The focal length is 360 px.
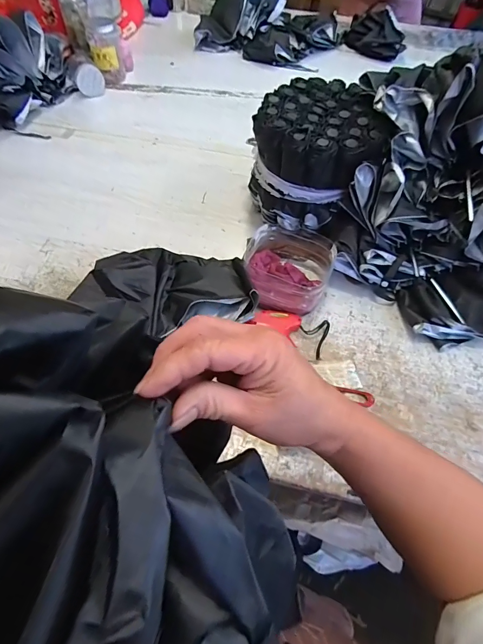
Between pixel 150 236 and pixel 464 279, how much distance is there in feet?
2.14

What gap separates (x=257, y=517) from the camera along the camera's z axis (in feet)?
0.67

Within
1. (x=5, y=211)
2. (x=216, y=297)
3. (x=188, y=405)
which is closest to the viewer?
(x=188, y=405)

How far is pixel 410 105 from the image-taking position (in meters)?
0.61

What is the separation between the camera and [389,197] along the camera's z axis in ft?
2.08

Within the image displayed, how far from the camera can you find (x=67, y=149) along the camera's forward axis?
982mm

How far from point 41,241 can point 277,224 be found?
1.669 feet

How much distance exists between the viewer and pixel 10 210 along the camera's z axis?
2.717 ft

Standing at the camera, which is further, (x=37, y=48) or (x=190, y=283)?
(x=37, y=48)

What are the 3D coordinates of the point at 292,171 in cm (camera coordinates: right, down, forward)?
(9.3, -27.5, 65.5)

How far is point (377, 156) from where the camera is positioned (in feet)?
2.06

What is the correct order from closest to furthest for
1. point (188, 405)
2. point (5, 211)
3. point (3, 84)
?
1. point (188, 405)
2. point (5, 211)
3. point (3, 84)

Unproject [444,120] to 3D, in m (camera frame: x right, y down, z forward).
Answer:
(0.344, -0.341, 0.607)

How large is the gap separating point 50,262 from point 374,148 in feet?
2.16

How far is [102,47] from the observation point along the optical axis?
115.3 cm

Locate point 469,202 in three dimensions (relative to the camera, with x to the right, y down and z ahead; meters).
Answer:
(0.400, -0.211, 0.630)

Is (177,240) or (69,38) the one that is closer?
(177,240)

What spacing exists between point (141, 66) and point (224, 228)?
100.2 centimetres

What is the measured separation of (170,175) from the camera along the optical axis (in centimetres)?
92.0

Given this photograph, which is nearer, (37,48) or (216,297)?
(216,297)

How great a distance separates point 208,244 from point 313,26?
118.2 centimetres

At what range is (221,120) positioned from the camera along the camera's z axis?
119.8cm

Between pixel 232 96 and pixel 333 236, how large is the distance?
760 millimetres
